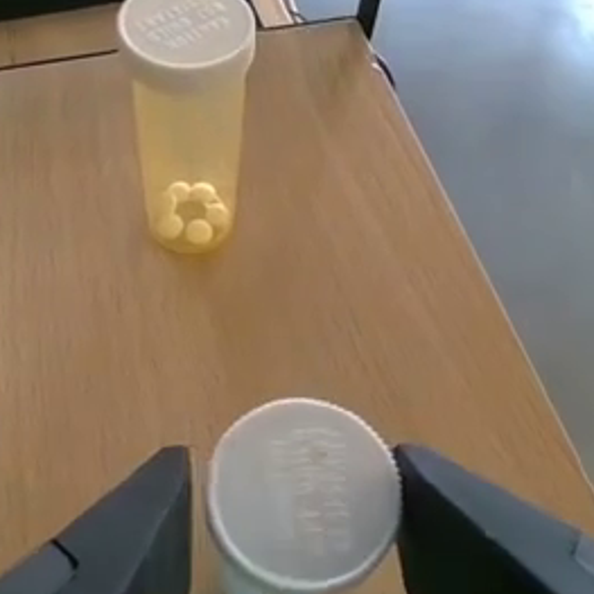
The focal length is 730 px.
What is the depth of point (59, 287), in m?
0.181
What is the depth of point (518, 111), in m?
1.614
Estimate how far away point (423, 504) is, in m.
0.091
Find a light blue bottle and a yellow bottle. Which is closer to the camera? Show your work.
Light blue bottle: at (292, 516), depth: about 9.3 cm
Yellow bottle: at (184, 109), depth: about 14.5 cm
Compare the depths: 9.3 < 14.5
Answer: light blue bottle
